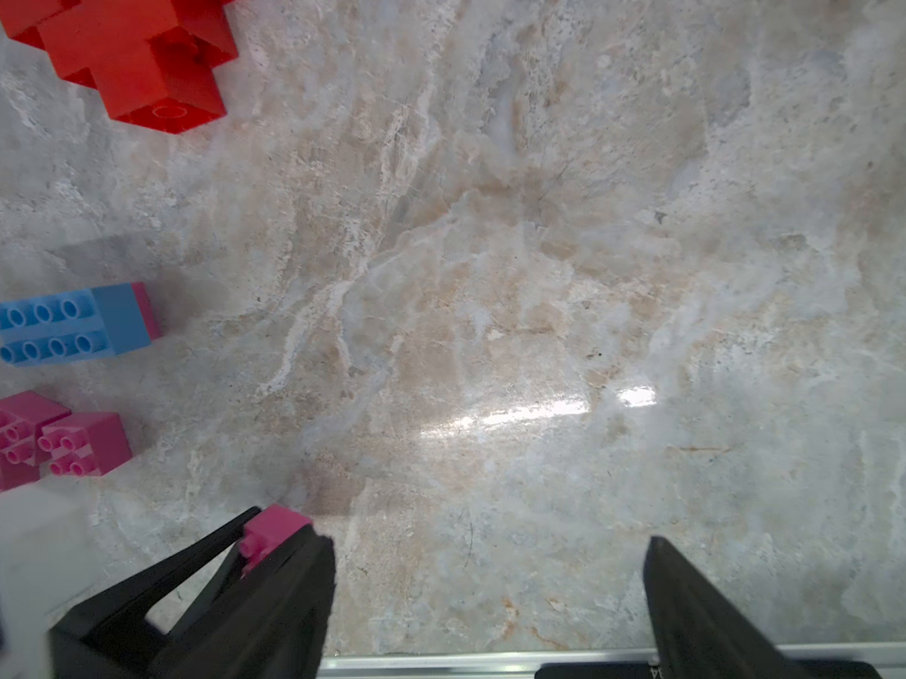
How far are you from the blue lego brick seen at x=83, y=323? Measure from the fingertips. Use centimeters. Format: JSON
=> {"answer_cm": 23}
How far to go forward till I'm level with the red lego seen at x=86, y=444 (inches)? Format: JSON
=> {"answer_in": 5}
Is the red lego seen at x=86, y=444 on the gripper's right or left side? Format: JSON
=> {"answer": "left"}
